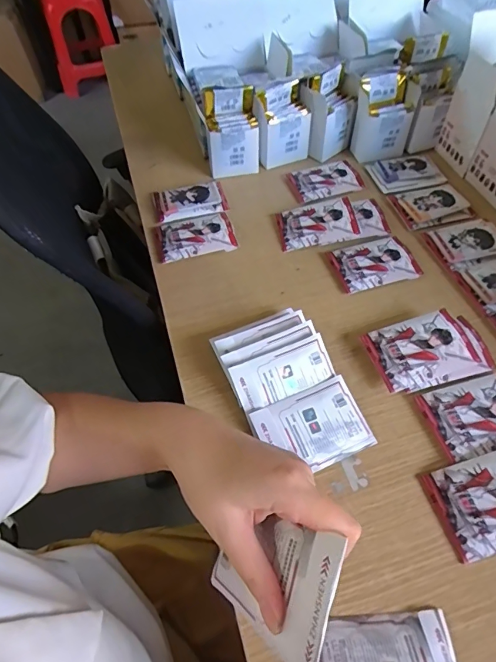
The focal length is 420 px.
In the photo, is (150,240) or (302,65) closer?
(150,240)

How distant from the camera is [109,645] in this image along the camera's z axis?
258 mm

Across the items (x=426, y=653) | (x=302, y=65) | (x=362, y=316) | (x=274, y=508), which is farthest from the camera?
(x=302, y=65)

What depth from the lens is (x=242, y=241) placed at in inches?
23.19

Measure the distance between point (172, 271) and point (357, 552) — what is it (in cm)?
38.5

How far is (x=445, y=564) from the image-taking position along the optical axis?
0.347 metres

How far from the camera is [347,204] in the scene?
23.04 inches

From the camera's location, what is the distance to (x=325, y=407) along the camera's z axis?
41.4cm

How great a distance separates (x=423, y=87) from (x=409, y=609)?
70.5 cm

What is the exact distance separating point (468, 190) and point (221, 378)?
51.3cm

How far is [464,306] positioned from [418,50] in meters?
0.445

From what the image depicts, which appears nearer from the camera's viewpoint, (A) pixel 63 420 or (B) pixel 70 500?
(A) pixel 63 420

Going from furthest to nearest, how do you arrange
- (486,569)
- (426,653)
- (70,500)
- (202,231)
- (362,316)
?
(70,500) → (202,231) → (362,316) → (486,569) → (426,653)

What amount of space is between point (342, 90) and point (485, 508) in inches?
25.09

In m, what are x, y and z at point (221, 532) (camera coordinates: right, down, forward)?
(-0.015, 0.116, 0.242)

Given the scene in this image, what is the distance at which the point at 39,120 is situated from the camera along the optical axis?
2.340ft

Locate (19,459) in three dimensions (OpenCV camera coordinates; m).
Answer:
(-0.156, 0.088, 0.288)

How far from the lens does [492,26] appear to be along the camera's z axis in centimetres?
58.5

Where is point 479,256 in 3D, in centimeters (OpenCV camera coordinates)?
(29.8, -9.6, 54.3)

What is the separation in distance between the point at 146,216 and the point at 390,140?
0.402 m

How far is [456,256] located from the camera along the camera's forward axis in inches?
21.48

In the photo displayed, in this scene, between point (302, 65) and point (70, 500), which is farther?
point (70, 500)

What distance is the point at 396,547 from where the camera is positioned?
356 millimetres
